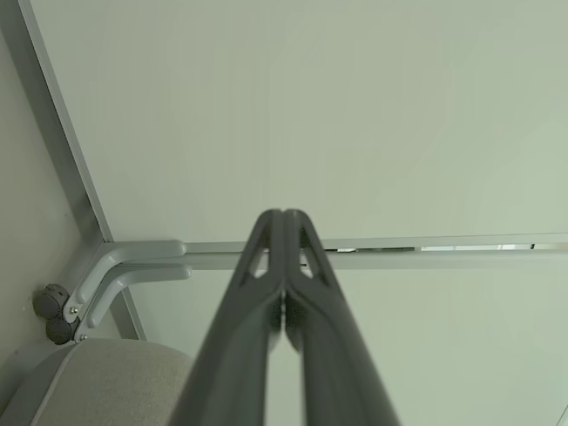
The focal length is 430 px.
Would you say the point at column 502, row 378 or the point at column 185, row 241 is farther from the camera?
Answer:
The point at column 502, row 378.
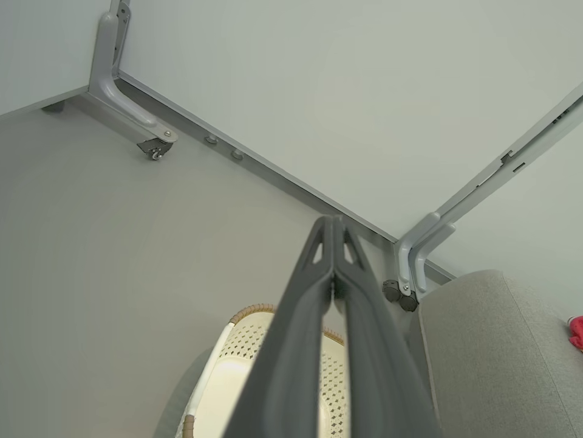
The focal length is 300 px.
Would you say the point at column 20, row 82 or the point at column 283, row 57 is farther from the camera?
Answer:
The point at column 283, row 57.
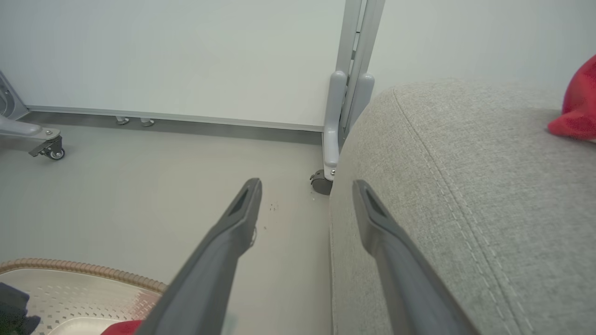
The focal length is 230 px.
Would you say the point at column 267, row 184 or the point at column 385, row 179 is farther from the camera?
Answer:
The point at column 267, row 184.
